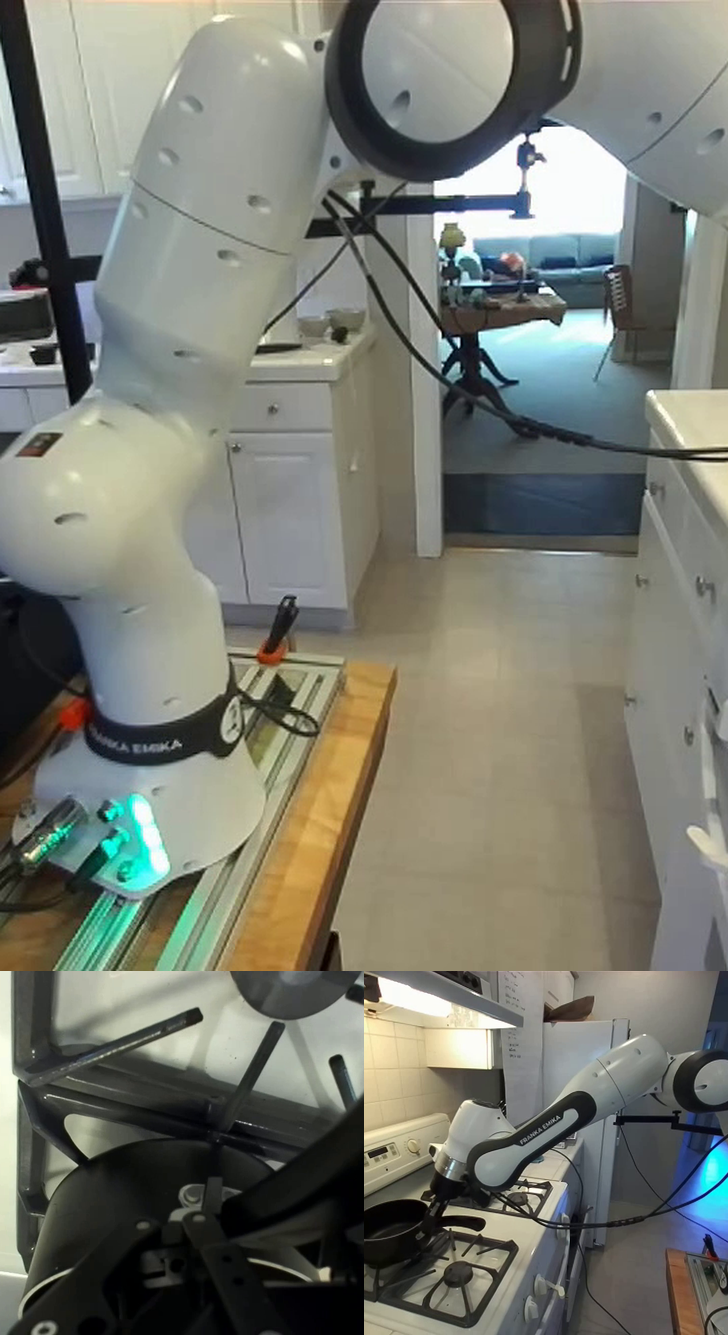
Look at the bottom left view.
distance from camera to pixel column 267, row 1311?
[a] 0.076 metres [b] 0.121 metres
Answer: [a] 0.076 metres
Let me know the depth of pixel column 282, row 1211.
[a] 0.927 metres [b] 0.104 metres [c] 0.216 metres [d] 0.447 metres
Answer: [b] 0.104 metres
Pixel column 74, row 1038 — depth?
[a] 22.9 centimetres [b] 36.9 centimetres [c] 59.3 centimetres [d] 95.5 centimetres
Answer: [a] 22.9 centimetres
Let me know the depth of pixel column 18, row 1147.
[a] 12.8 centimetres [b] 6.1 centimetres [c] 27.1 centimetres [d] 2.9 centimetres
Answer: [c] 27.1 centimetres
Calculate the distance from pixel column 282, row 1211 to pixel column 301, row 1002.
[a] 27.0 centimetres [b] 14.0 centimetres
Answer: [b] 14.0 centimetres
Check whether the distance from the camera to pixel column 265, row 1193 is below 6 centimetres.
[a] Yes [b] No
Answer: [b] No
